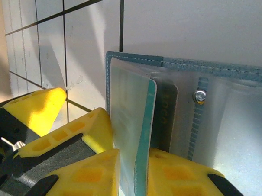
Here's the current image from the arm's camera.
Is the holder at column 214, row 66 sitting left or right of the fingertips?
right
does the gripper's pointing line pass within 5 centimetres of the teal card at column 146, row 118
yes
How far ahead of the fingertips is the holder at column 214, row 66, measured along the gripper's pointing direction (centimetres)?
0.7 centimetres
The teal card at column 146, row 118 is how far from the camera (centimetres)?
8.2 centimetres
